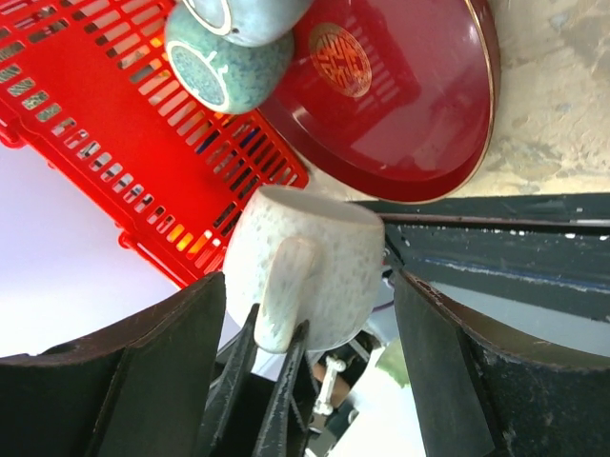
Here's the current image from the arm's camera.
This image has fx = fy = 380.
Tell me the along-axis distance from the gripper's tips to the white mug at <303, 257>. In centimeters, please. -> It's 1.4 cm.
